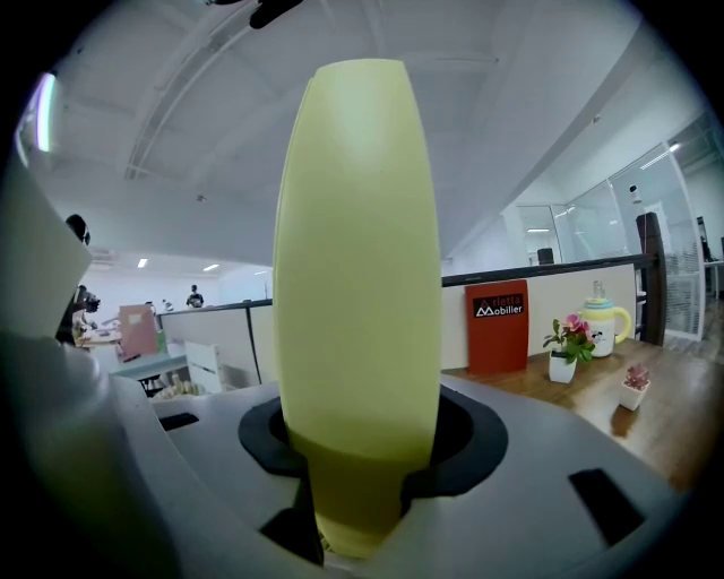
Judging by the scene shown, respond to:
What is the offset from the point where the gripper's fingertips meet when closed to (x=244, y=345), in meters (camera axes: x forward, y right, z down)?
(0.579, -0.583, 0.219)

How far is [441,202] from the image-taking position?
13.101 ft

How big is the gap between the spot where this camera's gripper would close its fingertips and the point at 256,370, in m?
0.836

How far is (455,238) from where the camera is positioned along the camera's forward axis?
4.495m

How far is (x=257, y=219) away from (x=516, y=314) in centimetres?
470.2

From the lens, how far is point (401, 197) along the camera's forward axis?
5.7cm

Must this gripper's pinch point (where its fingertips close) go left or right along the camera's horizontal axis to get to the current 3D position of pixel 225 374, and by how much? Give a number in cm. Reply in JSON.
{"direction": "left", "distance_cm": 81.7}

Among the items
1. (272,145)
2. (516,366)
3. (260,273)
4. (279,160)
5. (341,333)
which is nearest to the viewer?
(341,333)

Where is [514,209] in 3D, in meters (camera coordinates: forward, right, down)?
(2.184, 2.429, -1.318)

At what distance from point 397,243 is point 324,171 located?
3.9 cm

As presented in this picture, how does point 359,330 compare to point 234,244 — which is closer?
point 359,330

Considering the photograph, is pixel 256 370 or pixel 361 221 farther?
pixel 256 370

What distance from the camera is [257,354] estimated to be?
659 millimetres

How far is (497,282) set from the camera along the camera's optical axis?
458mm

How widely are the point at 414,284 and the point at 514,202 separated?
3407 mm

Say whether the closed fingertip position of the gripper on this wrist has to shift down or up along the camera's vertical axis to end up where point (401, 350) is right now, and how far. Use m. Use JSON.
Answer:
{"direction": "up", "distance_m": 0.032}

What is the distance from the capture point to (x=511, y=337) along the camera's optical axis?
366 millimetres

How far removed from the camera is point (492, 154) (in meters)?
1.881

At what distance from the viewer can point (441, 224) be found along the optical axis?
185.89 inches

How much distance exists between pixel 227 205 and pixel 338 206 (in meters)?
4.295

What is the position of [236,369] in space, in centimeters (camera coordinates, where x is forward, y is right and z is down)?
(71.4, -69.1, 42.5)

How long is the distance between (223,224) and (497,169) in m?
5.306

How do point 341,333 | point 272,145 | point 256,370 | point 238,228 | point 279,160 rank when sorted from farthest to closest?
point 238,228 > point 279,160 > point 272,145 > point 256,370 > point 341,333

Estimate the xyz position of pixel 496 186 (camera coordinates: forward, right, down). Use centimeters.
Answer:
(216.7, 209.4, -168.9)

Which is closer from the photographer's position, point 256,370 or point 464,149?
point 256,370

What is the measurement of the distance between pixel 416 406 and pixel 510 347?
493 millimetres

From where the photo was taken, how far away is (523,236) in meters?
2.149
